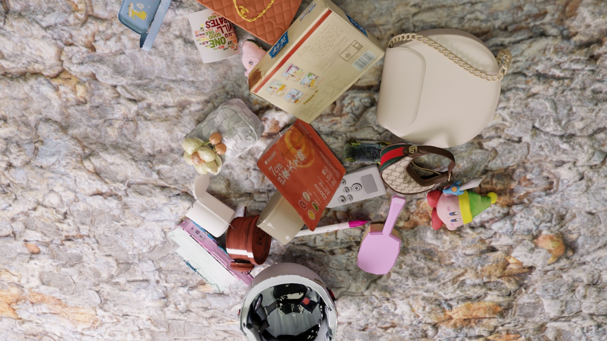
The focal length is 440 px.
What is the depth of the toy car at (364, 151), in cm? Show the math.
Endpoints: (345, 142), (388, 145)
Actual size ≈ 9.0 cm
Size in the image = sqrt((388 - 345)^2 + (145 - 142)^2) = 43 px
Distance = focal length * actual size / size in the image = 440 * 9.0 / 43 = 92.1 cm
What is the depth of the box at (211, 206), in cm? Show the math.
Endpoints: (192, 185), (234, 215)
Actual size ≈ 12.0 cm
Size in the image = sqrt((234 - 192)^2 + (215 - 185)^2) = 52 px
Distance = focal length * actual size / size in the image = 440 * 12.0 / 52 = 101.5 cm
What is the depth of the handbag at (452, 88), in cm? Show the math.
Endpoints: (379, 89), (500, 89)
Actual size ≈ 22.3 cm
Size in the image = 500 - 379 = 121 px
Distance = focal length * actual size / size in the image = 440 * 22.3 / 121 = 81.1 cm
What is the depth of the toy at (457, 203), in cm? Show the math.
Endpoints: (431, 217), (496, 194)
Actual size ≈ 14.9 cm
Size in the image = sqrt((496 - 431)^2 + (217 - 194)^2) = 69 px
Distance = focal length * actual size / size in the image = 440 * 14.9 / 69 = 95.0 cm
